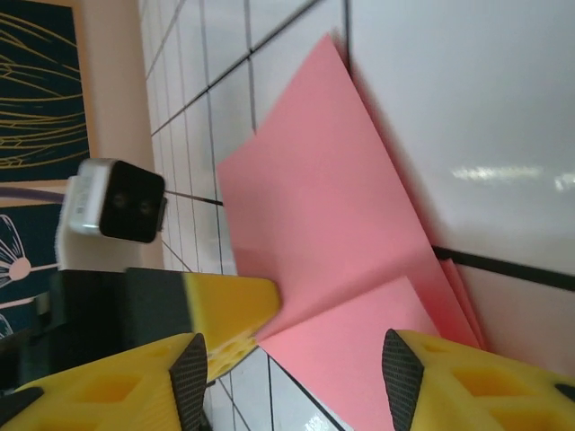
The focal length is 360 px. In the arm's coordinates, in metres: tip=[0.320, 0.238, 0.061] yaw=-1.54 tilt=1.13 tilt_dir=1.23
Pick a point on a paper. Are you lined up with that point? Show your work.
Paper: at (323, 206)
Going straight down, the gripper lands at: (422, 316)
Error right in the picture ≈ -0.054 m
Error up in the picture ≈ 0.032 m
Picture right, in the arm's axes = (cos(yaw), sin(yaw)) = (cos(-1.54), sin(-1.54)) = (0.031, -1.000)
Picture up, in the arm's axes = (-sin(yaw), cos(yaw)) = (1.000, 0.031)
Move = error right × picture right + error up × picture up = -0.054 × (0.031, -1.000) + 0.032 × (1.000, 0.031) = (0.030, 0.055) m
New position = tip + move = (0.320, 0.238) + (0.030, 0.055) = (0.350, 0.293) m
Distance to move = √(0.030² + 0.055²) = 0.063 m
Lined up (within 0.02 m)? 0.063 ≥ 0.02, so no
